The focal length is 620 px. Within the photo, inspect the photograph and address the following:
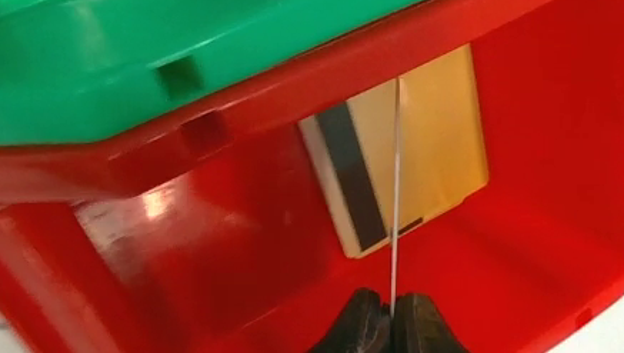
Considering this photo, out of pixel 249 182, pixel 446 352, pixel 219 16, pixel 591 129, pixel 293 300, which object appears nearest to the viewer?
pixel 446 352

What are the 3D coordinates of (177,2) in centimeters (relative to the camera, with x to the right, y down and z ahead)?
(-2.6, -3.5, 13.3)

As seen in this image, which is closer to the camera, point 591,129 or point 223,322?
point 591,129

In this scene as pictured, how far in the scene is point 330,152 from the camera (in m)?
0.216

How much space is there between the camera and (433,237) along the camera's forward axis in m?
0.235

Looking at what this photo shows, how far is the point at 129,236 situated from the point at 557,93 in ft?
0.465

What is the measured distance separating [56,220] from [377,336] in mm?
85

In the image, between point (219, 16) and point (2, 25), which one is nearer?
point (219, 16)

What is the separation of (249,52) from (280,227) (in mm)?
115

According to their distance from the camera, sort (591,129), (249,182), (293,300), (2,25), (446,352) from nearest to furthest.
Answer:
(446,352) < (2,25) < (591,129) < (249,182) < (293,300)

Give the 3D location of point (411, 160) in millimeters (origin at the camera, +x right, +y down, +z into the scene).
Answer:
(38, -6, 230)

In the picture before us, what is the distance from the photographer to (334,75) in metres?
0.118

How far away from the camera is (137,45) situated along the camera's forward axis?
0.114m

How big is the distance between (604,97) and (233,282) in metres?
0.136

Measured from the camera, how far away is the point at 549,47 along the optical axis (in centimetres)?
18.7

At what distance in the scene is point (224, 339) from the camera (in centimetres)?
22.2

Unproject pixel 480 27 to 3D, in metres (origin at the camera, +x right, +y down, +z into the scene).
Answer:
(0.036, -0.031, 0.129)

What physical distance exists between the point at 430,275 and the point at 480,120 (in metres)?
0.064

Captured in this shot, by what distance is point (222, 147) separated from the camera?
113 millimetres

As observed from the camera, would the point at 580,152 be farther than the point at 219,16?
Yes

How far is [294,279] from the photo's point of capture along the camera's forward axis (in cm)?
22.9

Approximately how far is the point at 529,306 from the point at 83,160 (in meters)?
0.145

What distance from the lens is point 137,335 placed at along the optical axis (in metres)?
0.188
